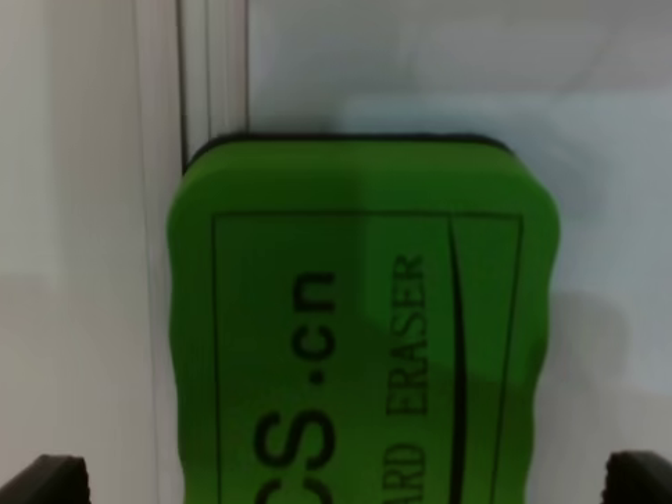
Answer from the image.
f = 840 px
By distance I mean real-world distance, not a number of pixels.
Next, the distance between the spot at column 68, row 189 and the spot at column 425, row 36. No need to be exact. Approximately 68 millimeters
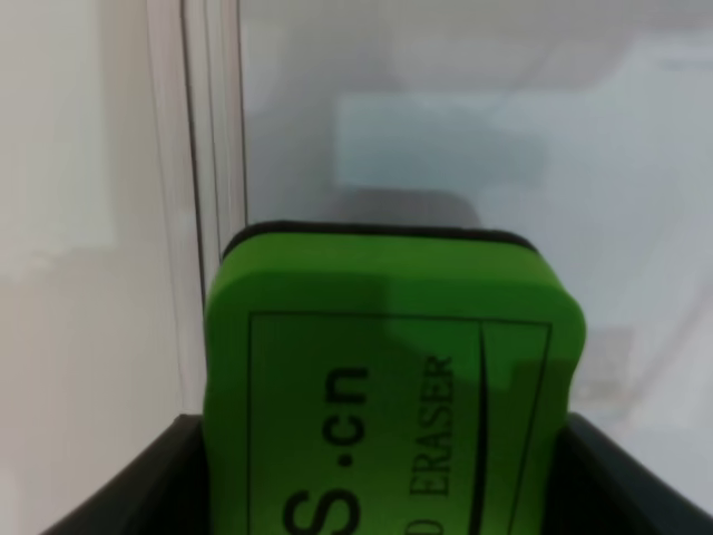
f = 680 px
Next, the distance between the spot at column 215, row 223 and the spot at column 530, row 129. No need to be exact. Approximately 78 millimeters
